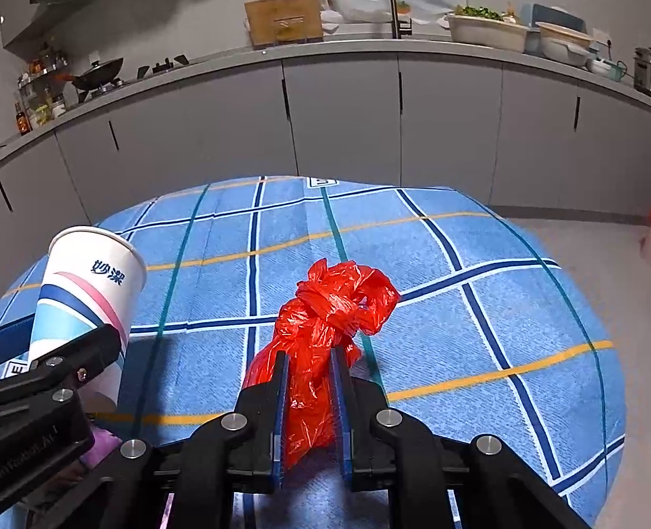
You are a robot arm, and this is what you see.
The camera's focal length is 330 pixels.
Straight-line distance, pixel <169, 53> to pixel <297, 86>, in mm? 993 mm
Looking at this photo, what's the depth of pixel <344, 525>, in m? 0.118 m
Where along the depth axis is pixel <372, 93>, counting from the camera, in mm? 1104 mm
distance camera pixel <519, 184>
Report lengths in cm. 126.9 cm
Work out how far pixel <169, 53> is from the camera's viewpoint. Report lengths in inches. 56.3 in
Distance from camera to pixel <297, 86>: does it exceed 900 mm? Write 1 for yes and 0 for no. 1
